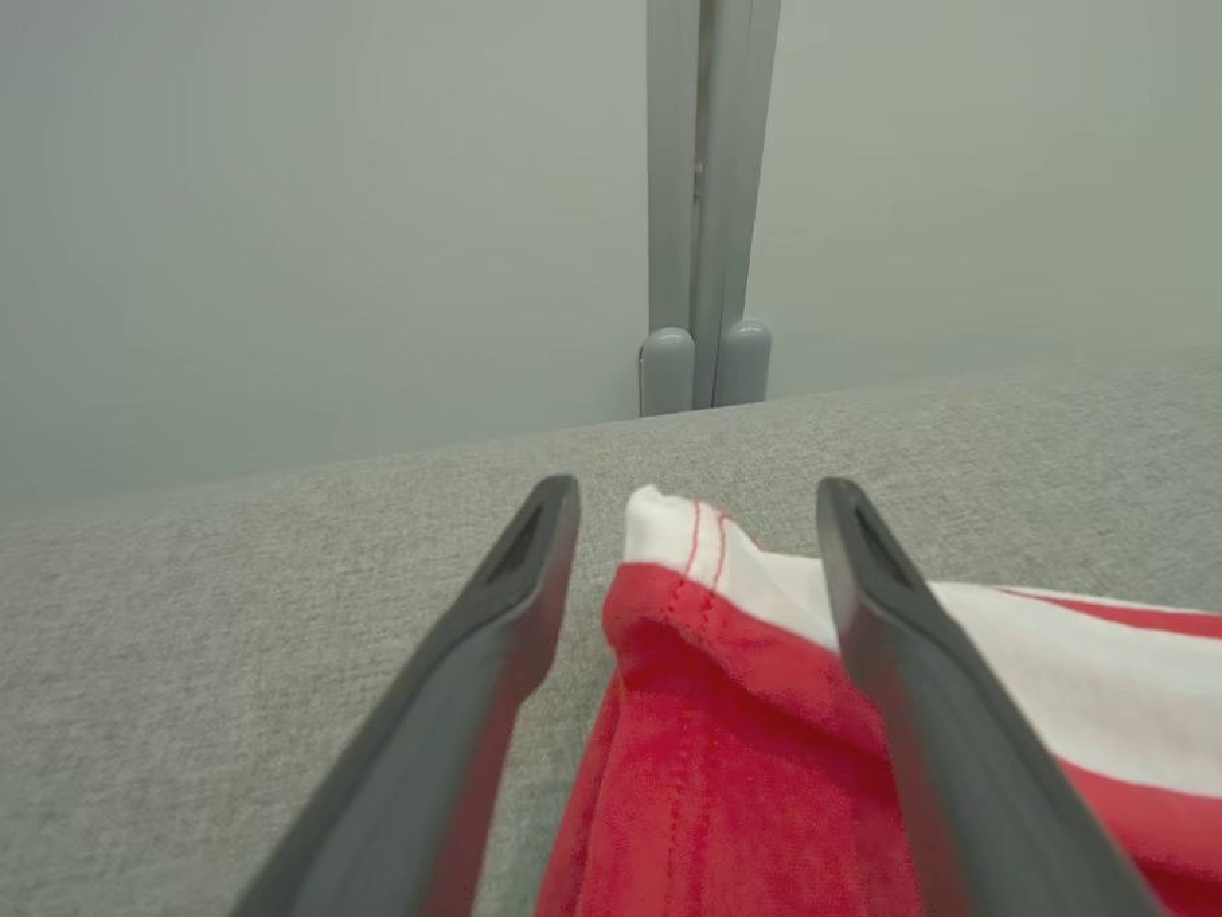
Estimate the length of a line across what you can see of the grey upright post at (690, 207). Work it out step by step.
True span ≈ 7.4 cm
Endpoints: (647, 207), (755, 209)
Apparent span = √((755 - 647)² + (209 - 207)²) = 108 px
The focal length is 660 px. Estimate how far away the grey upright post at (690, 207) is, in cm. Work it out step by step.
Depth = focal length · true span / apparent span = 660 · 7.4 / 108 = 45.2 cm
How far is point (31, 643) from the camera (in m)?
0.135
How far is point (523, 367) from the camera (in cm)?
47.1
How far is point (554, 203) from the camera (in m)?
0.405
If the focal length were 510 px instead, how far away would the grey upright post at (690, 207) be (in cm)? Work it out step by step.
Depth = focal length · true span / apparent span = 510 · 7.4 / 108 = 34.9 cm
